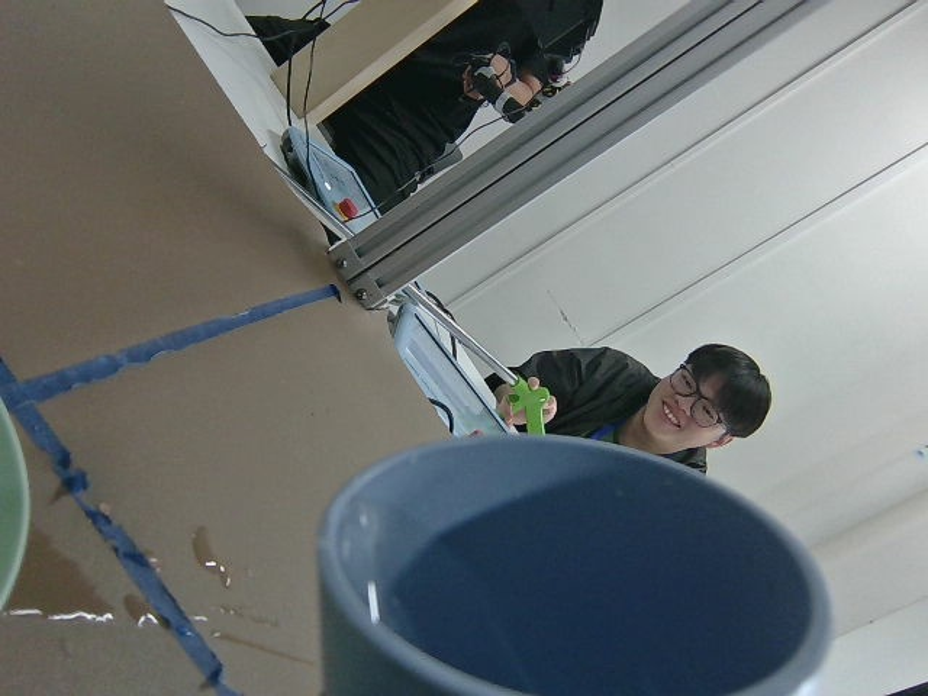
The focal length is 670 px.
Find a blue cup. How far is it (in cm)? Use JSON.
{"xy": [495, 566], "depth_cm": 15.9}
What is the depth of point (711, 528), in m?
0.140
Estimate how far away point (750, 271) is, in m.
2.425
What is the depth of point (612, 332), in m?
2.524
